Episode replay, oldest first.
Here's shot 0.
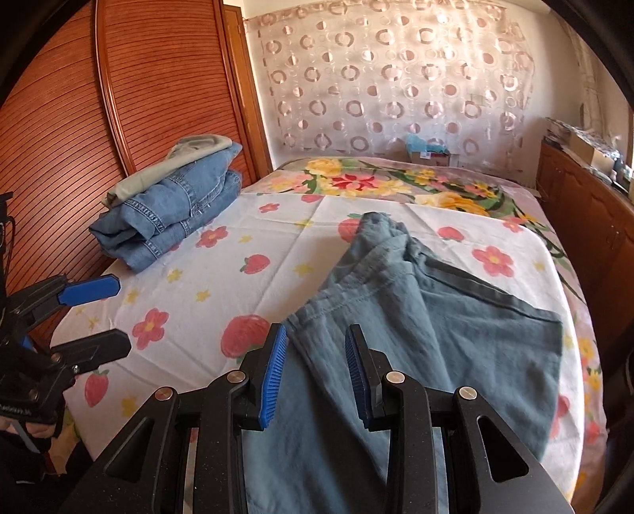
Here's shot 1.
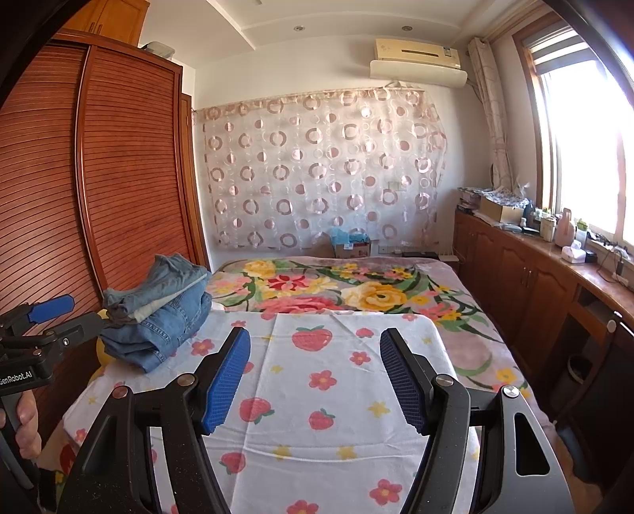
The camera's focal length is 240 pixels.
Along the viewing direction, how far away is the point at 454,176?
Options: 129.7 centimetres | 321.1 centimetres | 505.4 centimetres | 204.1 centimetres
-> 204.1 centimetres
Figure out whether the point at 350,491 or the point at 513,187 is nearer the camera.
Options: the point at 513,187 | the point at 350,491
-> the point at 350,491
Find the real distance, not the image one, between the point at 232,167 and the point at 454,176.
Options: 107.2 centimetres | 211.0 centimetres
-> 211.0 centimetres
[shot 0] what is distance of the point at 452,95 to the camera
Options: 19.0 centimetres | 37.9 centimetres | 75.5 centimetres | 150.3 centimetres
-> 150.3 centimetres
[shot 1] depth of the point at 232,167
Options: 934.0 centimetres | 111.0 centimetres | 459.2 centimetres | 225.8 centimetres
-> 225.8 centimetres
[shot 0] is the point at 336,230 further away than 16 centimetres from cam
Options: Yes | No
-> Yes
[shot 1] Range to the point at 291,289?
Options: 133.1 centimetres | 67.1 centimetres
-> 133.1 centimetres
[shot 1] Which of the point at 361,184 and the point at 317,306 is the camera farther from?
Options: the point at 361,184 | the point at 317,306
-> the point at 361,184
